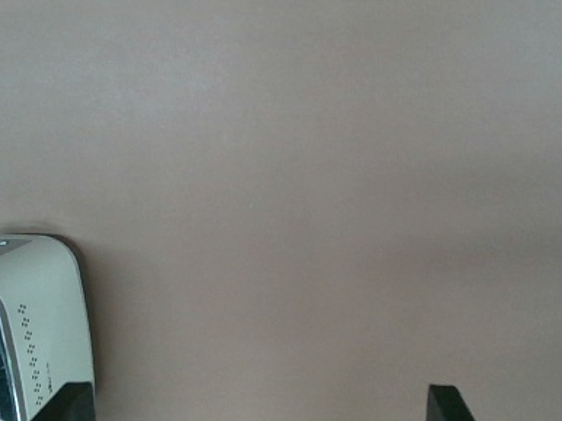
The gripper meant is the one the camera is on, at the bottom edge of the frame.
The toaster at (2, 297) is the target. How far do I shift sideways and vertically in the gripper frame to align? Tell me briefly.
Move the gripper 25.6 centimetres left and 5.1 centimetres down.
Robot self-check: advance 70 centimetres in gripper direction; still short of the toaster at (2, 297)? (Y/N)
N
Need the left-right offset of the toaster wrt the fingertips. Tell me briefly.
Looks like 25.6 centimetres left.
